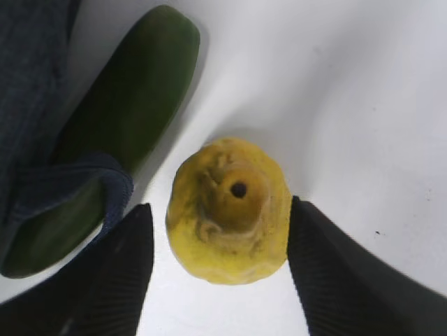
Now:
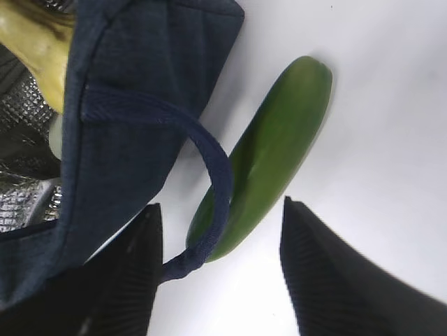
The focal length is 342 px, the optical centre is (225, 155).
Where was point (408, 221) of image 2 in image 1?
hidden
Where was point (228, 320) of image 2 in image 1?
out of view
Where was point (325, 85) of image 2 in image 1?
[194, 42]
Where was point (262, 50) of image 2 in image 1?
out of view
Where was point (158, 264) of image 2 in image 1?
on the gripper
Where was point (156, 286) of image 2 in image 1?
on the gripper
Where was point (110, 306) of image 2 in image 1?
on the gripper
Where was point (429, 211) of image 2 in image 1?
hidden
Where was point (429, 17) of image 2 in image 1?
out of view
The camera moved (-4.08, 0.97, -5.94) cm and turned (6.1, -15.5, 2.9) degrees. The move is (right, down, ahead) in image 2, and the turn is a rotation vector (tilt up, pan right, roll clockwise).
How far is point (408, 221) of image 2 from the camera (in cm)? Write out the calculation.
In image 1: hidden, so can't triangulate
Depth by eye ≈ 24.4 cm
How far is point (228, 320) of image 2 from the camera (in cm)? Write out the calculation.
In image 1: out of view, so can't triangulate
Depth by eye ≈ 28.3 cm
